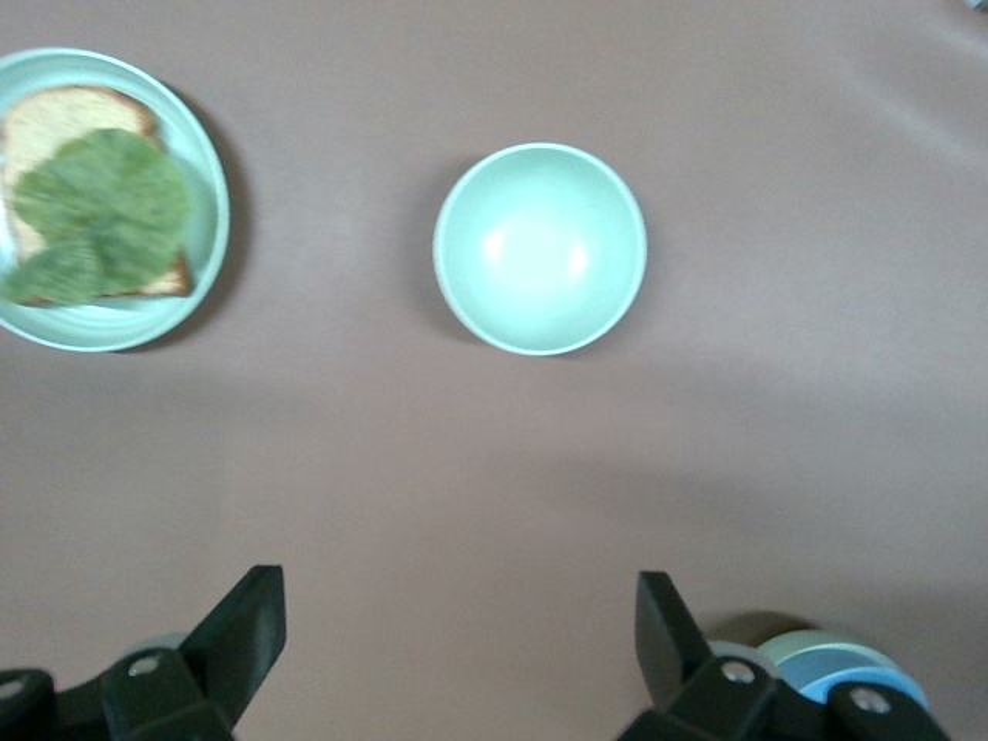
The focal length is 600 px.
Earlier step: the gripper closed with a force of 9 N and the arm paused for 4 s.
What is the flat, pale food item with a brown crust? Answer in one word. Bread
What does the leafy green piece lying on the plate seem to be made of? Leafy vegetable, like lettuce
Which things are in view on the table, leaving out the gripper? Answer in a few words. Plate, bread, green leaf, bowl, blue round item
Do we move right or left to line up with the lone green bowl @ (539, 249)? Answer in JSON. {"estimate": "right"}
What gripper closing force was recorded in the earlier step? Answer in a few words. 9 N
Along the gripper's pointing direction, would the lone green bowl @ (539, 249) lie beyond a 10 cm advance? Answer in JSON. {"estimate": true}
